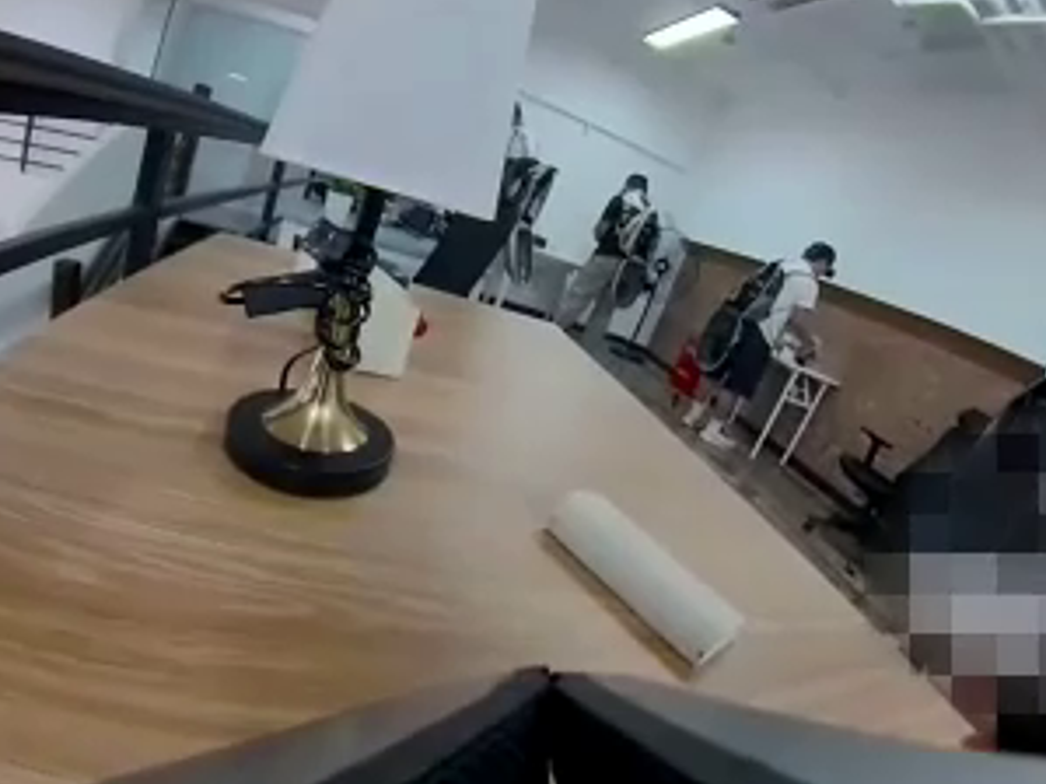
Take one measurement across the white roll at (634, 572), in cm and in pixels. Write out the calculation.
Actual span ~ 16.6 cm
Edge pixels: (555, 504), (722, 648)
Span in the image = sqrt((722 - 555)**2 + (648 - 504)**2) = 221 px
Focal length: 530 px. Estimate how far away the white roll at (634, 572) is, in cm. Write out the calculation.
Distance = focal length * actual span / span in the image = 530 * 16.6 / 221 = 39.8 cm
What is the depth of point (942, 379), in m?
2.836
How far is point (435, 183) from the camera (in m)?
0.285
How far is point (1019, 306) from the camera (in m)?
2.412
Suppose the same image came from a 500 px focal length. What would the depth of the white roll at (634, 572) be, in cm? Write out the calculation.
Distance = focal length * actual span / span in the image = 500 * 16.6 / 221 = 37.6 cm
